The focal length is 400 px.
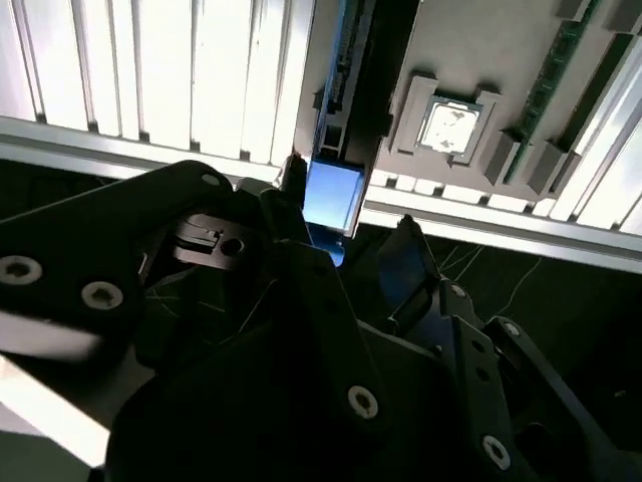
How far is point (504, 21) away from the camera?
0.828 feet

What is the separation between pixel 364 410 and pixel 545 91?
270 millimetres

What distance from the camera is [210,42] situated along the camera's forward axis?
272 mm

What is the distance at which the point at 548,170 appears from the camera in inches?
11.39

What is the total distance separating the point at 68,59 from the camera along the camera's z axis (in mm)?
281

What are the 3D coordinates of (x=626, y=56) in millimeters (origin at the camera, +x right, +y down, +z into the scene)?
(198, -118, 254)

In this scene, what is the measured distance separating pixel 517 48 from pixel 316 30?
0.439 feet

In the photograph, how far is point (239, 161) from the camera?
0.320 m

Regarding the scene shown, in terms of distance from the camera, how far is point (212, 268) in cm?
10.3

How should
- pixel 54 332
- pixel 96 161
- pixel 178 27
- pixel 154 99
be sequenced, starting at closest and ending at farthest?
pixel 54 332
pixel 178 27
pixel 154 99
pixel 96 161

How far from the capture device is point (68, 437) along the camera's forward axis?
0.208 ft

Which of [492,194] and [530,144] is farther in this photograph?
[492,194]

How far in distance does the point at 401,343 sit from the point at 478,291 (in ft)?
4.932

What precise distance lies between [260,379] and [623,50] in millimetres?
311

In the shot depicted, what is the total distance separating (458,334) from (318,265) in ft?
0.126

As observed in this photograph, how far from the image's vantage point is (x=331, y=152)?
15.0 centimetres

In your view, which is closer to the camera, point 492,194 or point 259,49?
point 259,49

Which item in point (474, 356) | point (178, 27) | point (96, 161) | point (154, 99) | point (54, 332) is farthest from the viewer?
point (96, 161)

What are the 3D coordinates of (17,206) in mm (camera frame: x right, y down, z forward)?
(-1012, -110, 1314)

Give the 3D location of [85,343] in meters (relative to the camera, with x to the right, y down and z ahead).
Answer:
(-0.037, 0.016, 0.062)

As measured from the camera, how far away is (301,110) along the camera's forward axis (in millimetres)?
292

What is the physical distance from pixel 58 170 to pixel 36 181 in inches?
3.67

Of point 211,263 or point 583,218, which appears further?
point 583,218
